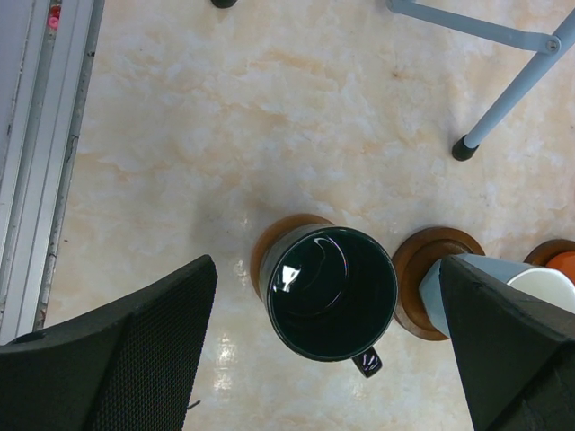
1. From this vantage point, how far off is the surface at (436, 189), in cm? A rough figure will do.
Maybe 36 centimetres.
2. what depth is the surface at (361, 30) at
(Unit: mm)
I'd say 336 millimetres.
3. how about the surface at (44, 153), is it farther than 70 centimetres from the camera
no
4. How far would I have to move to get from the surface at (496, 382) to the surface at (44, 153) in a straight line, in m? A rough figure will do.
0.35 metres or so.
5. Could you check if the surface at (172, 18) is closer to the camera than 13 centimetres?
no
